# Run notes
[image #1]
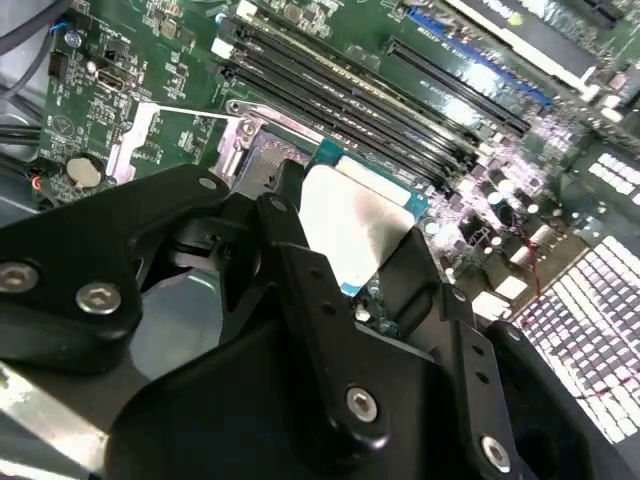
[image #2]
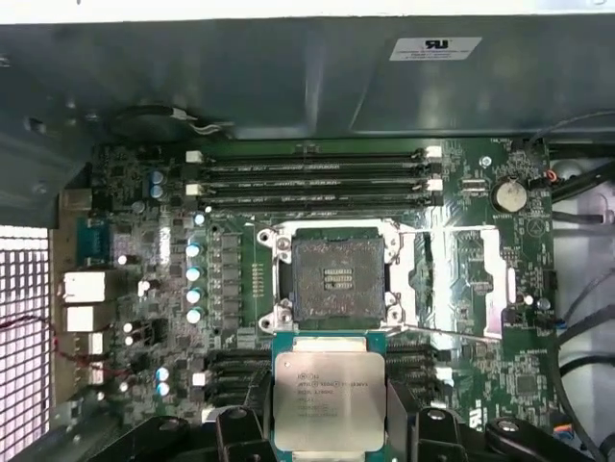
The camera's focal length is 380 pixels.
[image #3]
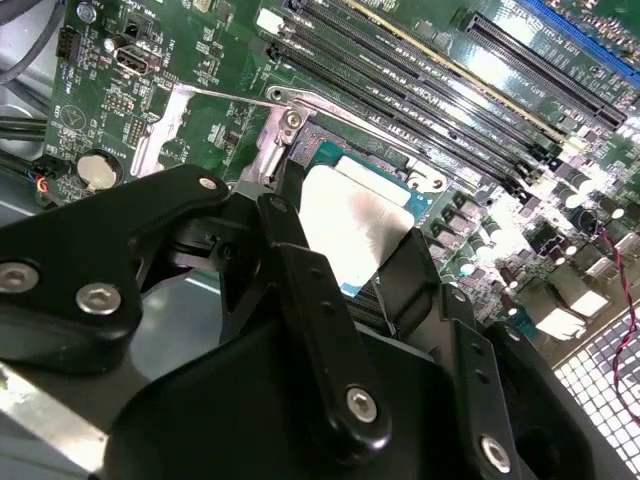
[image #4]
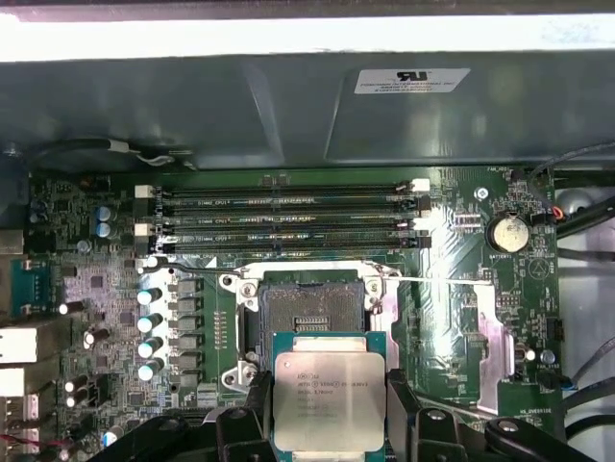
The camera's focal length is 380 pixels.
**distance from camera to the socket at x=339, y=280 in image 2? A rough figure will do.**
The depth of the socket at x=339, y=280 in image 2 is 258mm.

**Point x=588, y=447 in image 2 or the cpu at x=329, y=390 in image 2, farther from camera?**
Between point x=588, y=447 in image 2 and the cpu at x=329, y=390 in image 2, the more distant from the lens is point x=588, y=447 in image 2.

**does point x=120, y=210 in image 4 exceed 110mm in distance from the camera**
Yes

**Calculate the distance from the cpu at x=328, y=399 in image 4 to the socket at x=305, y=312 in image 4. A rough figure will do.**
As the crow flies, the cpu at x=328, y=399 in image 4 to the socket at x=305, y=312 in image 4 is 72mm.

